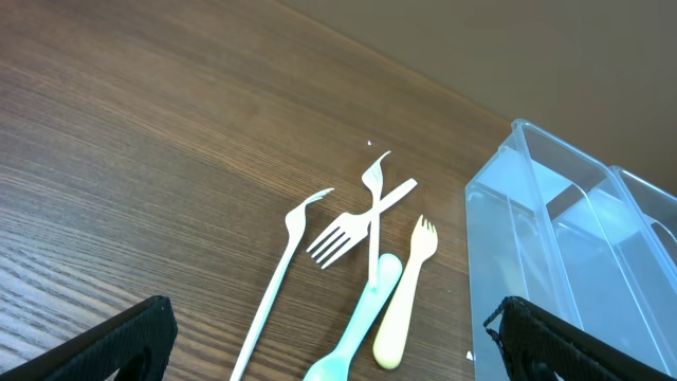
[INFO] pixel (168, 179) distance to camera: 260 mm
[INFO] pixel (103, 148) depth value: 255 mm
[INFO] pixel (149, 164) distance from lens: 262 mm
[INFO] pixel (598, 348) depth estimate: 64 mm
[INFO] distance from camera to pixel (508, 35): 519 mm
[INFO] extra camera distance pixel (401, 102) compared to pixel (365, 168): 128 mm
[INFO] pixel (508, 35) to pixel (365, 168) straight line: 351 mm
